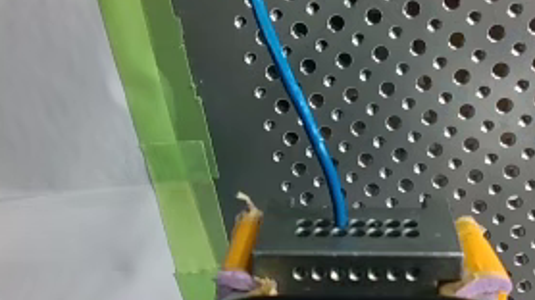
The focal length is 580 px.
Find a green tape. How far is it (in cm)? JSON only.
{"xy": [143, 25], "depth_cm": 30.5}
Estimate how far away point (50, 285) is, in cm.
38.7
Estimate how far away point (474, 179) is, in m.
0.33
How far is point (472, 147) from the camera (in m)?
0.32
